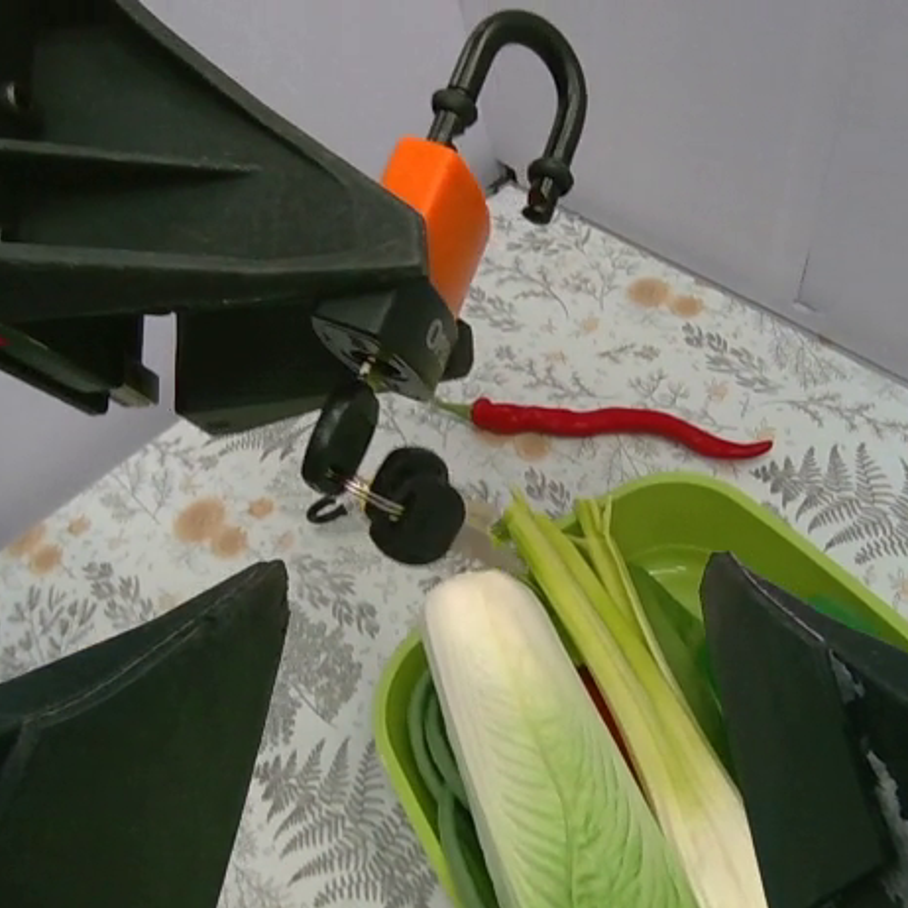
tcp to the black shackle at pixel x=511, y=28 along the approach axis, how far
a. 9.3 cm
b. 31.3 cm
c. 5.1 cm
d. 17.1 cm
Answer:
a. 9.3 cm
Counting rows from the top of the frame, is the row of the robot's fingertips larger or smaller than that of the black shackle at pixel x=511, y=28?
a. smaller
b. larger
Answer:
b. larger
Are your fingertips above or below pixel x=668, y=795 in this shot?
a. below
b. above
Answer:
b. above
